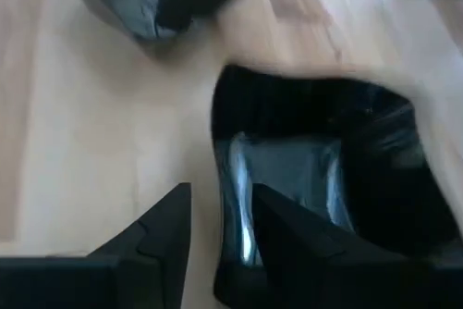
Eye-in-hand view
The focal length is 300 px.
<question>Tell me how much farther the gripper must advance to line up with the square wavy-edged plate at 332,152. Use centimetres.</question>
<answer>3.2 cm</answer>
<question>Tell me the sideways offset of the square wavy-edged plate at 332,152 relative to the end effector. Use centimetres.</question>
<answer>5.3 cm right</answer>
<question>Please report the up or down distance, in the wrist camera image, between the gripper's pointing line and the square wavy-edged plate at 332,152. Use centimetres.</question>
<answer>0.5 cm up</answer>
